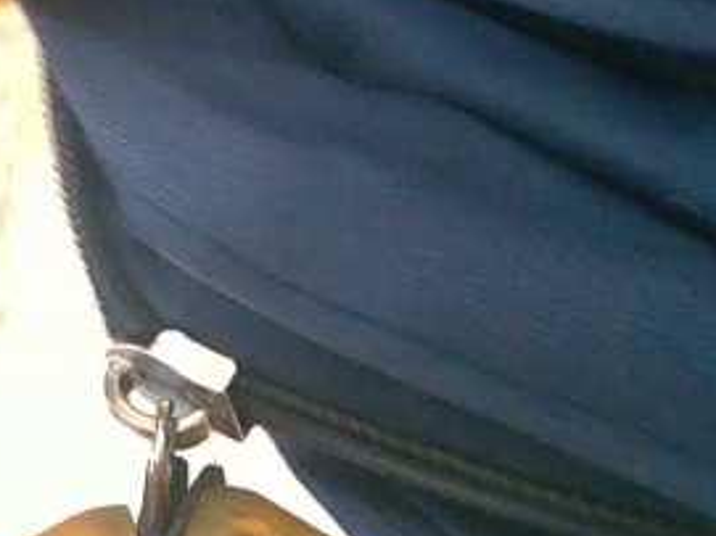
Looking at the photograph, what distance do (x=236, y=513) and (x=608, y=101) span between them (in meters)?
0.057

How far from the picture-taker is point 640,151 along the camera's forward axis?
0.111m

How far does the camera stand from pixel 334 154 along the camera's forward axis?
113 millimetres

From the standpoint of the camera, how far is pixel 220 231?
0.384ft

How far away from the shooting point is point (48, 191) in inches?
9.74

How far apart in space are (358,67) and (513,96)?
0.71 inches

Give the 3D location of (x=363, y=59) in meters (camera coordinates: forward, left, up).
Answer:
(0.119, 0.000, 0.024)

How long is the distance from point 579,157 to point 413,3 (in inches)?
0.97

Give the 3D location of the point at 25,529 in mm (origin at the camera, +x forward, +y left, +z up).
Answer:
(283, 92, -73)

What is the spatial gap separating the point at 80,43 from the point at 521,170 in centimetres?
5.1

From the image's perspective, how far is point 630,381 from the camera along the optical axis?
4.24 inches

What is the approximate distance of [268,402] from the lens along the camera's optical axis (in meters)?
0.123

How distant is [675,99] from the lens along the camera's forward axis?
0.365 ft

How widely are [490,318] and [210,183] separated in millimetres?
33

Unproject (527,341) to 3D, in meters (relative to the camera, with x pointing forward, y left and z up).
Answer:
(0.109, -0.016, -0.007)

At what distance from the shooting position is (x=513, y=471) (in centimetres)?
12.1

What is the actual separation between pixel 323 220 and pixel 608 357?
0.031 meters

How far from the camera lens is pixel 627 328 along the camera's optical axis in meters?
0.107
